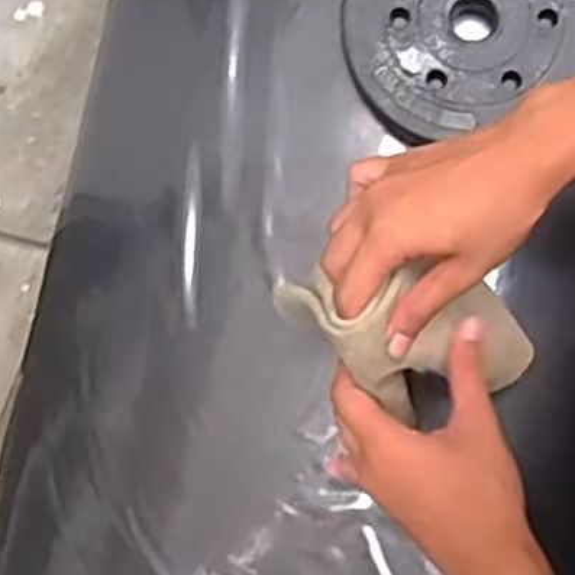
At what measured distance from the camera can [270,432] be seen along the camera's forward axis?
622 millimetres

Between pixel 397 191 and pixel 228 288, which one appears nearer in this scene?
pixel 397 191

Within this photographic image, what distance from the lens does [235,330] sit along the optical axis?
2.077ft

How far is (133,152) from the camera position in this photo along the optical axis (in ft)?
2.255

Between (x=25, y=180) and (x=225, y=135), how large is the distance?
2.348ft

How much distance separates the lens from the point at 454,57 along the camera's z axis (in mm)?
590

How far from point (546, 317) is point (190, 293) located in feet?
0.787

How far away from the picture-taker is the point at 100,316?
0.674m

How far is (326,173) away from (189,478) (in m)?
0.219

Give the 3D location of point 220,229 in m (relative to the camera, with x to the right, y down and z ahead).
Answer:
(-0.044, -0.040, 0.640)

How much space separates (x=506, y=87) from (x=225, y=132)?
19.4cm

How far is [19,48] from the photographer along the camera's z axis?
1.325m

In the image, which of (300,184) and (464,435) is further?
(300,184)

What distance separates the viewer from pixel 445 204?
1.322 feet

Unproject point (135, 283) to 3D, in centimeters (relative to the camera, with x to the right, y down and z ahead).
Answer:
(-10.3, -0.5, 66.6)

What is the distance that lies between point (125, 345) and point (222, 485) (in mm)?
118

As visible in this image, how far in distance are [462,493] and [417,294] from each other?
0.094 m

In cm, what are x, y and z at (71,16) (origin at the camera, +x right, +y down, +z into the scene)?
(-29.9, -38.2, 132.5)

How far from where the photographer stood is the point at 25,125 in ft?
4.288

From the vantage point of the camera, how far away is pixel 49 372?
691mm
